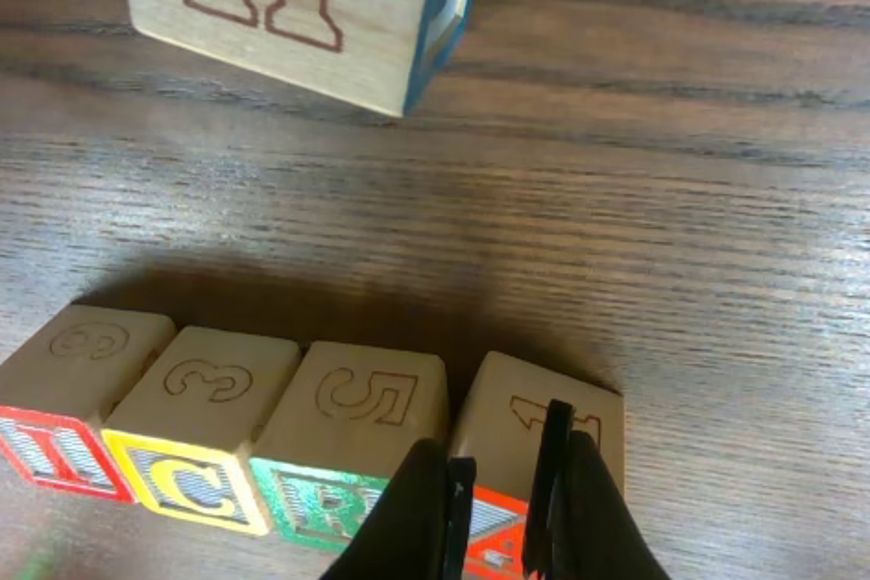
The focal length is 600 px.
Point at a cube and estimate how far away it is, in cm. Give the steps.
Position in the image: (362, 405)
Opposite edges: (294, 540), (399, 351)
Span in pixels = sqrt((399 - 294)**2 + (540 - 351)**2) = 216 px
Actual span ~ 4.4 cm
Depth = focal length * actual span / span in pixels = 600 * 4.4 / 216 = 12.2 cm
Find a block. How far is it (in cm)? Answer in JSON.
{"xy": [43, 401], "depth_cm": 11.9}
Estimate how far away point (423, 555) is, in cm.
6.0
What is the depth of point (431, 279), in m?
0.115
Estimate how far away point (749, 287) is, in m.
0.101
